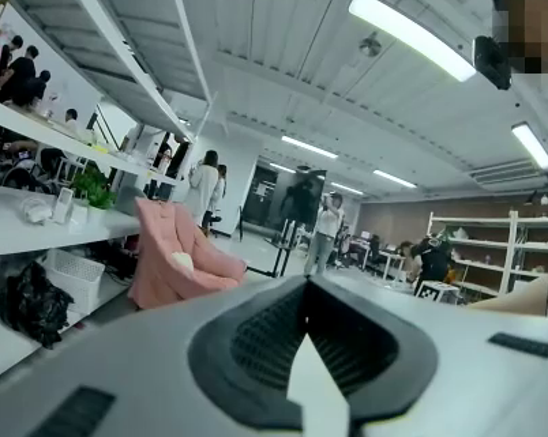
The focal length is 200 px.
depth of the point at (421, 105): 2.0 m
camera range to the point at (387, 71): 1.7 m
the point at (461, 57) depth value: 0.8 m
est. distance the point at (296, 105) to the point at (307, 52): 1.3 m
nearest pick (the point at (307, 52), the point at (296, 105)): the point at (307, 52)
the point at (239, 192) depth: 5.2 m
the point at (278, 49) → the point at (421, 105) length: 2.0 m
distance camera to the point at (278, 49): 2.0 m
